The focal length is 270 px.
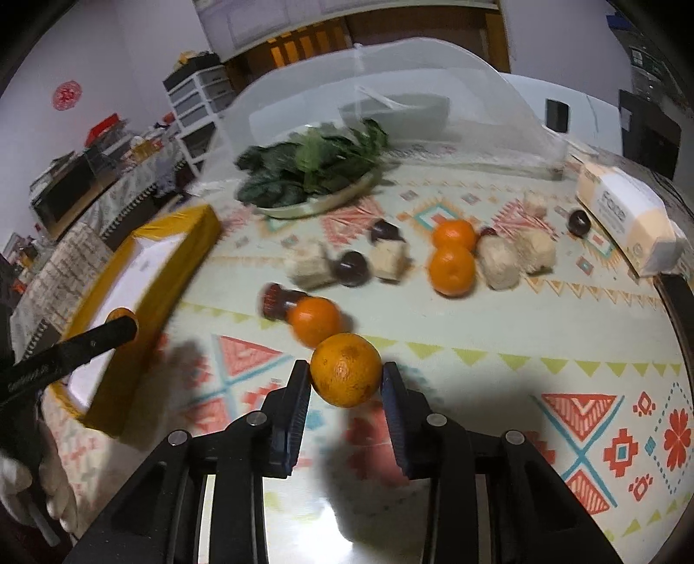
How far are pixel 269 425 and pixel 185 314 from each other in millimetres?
220

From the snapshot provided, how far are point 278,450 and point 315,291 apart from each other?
157mm

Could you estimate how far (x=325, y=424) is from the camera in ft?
0.483

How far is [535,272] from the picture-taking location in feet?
0.574

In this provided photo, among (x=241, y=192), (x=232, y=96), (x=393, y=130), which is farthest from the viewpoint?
(x=232, y=96)

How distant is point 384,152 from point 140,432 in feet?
1.487

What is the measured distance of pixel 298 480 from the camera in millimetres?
127

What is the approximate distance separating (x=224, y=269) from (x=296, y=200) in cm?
11.4

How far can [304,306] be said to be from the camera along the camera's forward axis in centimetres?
16.4

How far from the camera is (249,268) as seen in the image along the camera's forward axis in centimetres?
26.3

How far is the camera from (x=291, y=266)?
0.646ft

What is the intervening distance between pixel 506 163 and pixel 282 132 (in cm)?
45.1

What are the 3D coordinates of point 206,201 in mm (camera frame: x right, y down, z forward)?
(-271, -196, 454)

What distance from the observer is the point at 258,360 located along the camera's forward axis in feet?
0.616

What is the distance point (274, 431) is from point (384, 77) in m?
0.521

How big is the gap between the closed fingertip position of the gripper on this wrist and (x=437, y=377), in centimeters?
6.0

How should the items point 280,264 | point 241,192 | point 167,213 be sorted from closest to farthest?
1. point 280,264
2. point 241,192
3. point 167,213

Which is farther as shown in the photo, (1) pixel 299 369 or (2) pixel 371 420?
(2) pixel 371 420

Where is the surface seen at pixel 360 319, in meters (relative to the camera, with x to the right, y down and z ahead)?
(0.013, 0.015, 0.190)

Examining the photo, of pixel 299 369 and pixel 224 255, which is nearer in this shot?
pixel 299 369

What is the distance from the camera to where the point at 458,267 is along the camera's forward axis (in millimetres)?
161

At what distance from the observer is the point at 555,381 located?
0.121m

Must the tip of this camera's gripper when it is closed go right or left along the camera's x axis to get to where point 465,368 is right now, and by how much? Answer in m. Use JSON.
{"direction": "right", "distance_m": 0.074}

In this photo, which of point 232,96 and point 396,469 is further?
point 232,96

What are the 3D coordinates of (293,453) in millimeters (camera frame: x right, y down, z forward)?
(-16, 48, 73)

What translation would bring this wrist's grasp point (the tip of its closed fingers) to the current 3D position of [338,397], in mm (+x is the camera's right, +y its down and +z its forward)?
(-3, 5, -21)

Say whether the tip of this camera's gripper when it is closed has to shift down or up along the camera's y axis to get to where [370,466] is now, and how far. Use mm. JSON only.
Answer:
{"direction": "down", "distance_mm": 55}
